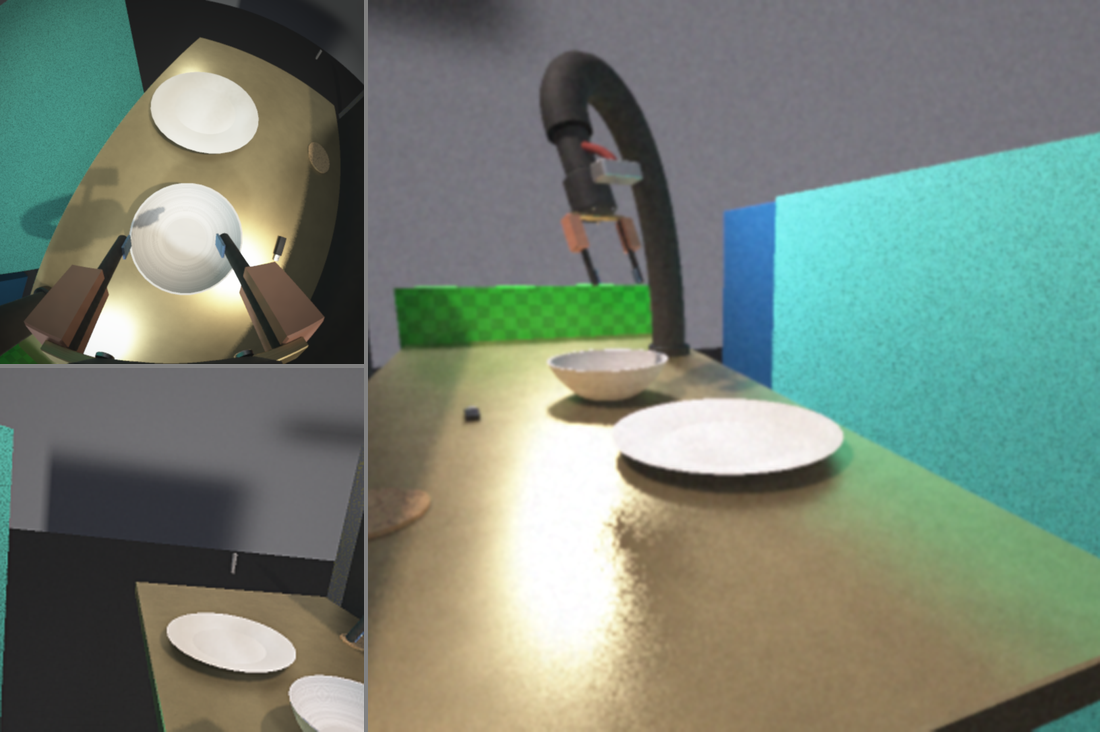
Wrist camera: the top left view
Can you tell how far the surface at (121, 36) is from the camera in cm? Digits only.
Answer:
52.8
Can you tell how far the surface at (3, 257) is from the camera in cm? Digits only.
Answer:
37.7
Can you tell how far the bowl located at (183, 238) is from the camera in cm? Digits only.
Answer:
28.8
